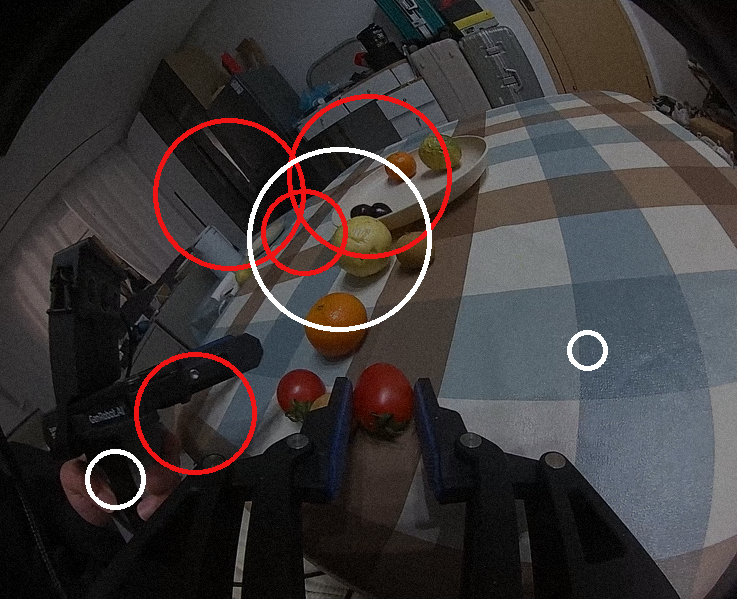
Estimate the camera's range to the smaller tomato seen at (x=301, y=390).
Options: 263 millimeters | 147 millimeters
147 millimeters
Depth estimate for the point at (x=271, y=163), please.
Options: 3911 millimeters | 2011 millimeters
2011 millimeters
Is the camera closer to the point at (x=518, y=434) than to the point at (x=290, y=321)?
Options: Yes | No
Yes
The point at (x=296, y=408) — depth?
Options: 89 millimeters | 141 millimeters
141 millimeters
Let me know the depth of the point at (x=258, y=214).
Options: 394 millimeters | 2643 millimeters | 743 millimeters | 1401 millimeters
2643 millimeters
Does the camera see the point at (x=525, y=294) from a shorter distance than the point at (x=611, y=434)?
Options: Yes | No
No
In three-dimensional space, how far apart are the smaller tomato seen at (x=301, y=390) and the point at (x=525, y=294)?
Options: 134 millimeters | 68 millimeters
134 millimeters
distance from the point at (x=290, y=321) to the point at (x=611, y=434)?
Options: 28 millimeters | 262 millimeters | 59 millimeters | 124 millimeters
262 millimeters
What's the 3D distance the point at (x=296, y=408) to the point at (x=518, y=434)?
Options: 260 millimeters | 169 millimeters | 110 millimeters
110 millimeters
